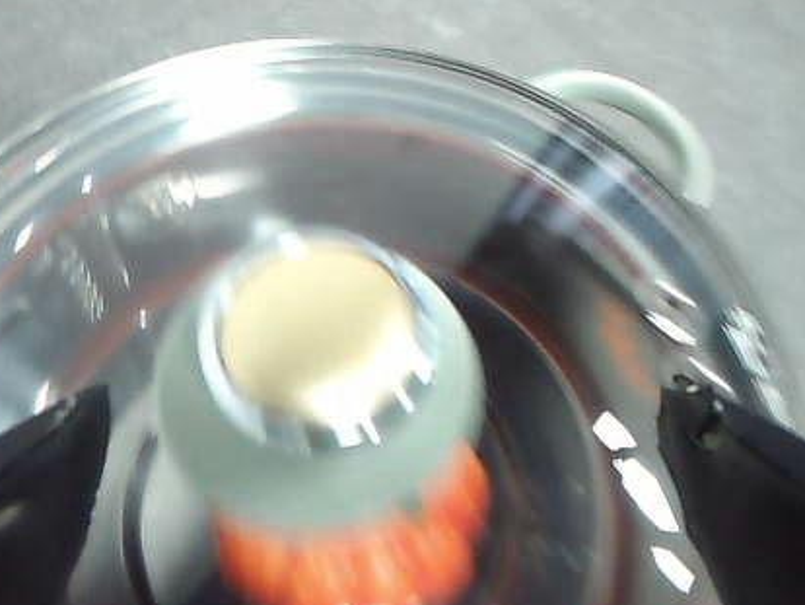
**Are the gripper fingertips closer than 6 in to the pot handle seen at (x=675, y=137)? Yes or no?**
no

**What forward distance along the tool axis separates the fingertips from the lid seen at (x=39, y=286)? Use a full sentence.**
Moving straight along its axis, the tool tip reaches the level of the lid seen at (x=39, y=286) after 5.1 in.

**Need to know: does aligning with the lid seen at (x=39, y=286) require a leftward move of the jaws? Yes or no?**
yes

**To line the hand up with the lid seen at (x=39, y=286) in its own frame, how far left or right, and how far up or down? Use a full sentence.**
In the gripper frame, pointing the fingers straight at the lid seen at (x=39, y=286) calls for a shift of 4.2 in left and 1.5 in down.

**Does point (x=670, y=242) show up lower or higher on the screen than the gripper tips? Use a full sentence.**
In the photo, point (x=670, y=242) appears higher than the gripper tips.

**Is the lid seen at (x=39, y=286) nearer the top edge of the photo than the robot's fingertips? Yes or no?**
Yes.

